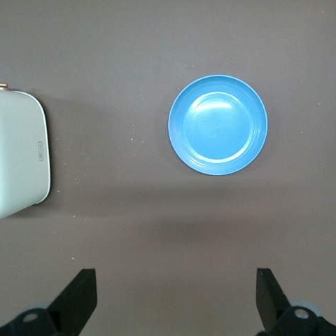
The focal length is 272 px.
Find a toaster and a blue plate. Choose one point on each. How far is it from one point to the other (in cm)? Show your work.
Toaster: at (7, 165), depth ≈ 43.8 cm
Blue plate: at (217, 124), depth ≈ 56.1 cm
Difference across the image ≈ 36.2 cm
Depth difference = 56.1 − 43.8 = 12.3 cm
Distance = √(difference across the image² + depth difference²) = √(36.2² + 12.3²) = 38.2 cm
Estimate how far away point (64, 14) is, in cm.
53.1
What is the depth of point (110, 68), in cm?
54.9
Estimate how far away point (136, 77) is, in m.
0.552
